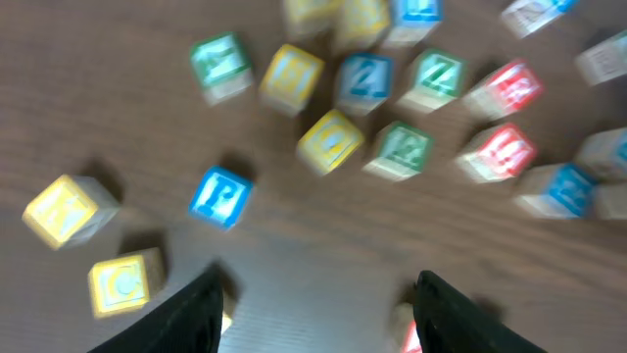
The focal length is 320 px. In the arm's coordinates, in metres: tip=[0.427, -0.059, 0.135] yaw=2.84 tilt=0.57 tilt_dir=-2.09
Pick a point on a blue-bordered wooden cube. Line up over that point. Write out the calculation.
Blue-bordered wooden cube: pixel (222, 192)
Spot straight below the gripper: (287, 241)
Offset right in the picture ≈ -0.044 m
Offset up in the picture ≈ 0.034 m
Picture right, in the arm's axes = (cos(yaw), sin(yaw)) = (cos(2.84), sin(2.84)) = (-0.955, 0.297)
Picture up, in the arm's axes = (-sin(yaw), cos(yaw)) = (-0.297, -0.955)
Move = offset right * picture right + offset up * picture up = -0.044 * (-0.955, 0.297) + 0.034 * (-0.297, -0.955) = (0.032, -0.046) m
Target = tip + move = (0.427, -0.059) + (0.032, -0.046) = (0.459, -0.105) m
Length of the move = sqrt(0.032^2 + (-0.046)^2) = 0.056 m
Lined up before moving (within 0.02 m)? 0.056 >= 0.02, so no
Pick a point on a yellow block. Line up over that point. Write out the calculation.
Yellow block: pixel (60, 211)
Spot straight below the gripper: (287, 241)
Offset right in the picture ≈ -0.140 m
Offset up in the picture ≈ 0.021 m
Picture right, in the arm's axes = (cos(yaw), sin(yaw)) = (cos(2.84), sin(2.84)) = (-0.955, 0.297)
Picture up, in the arm's axes = (-sin(yaw), cos(yaw)) = (-0.297, -0.955)
Move = offset right * picture right + offset up * picture up = -0.140 * (-0.955, 0.297) + 0.021 * (-0.297, -0.955) = (0.127, -0.062) m
Target = tip + move = (0.427, -0.059) + (0.127, -0.062) = (0.554, -0.121) m
Length of the move = sqrt(0.127^2 + (-0.062)^2) = 0.141 m
Lined up before moving (within 0.02 m)? 0.141 >= 0.02, so no
